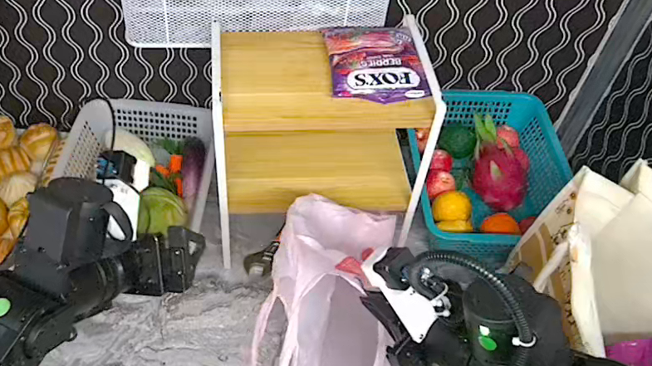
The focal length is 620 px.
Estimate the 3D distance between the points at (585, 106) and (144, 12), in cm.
84.0
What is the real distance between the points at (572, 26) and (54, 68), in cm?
92.1
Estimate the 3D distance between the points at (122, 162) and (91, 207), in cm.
10.8
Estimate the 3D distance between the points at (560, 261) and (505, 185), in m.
0.324
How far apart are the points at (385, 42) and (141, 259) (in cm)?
46.6
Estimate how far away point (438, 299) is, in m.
0.557
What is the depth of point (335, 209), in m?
0.856
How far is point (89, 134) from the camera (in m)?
1.141
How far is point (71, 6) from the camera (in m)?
1.057
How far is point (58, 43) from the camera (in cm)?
109.9
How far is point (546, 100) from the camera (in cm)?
117.9
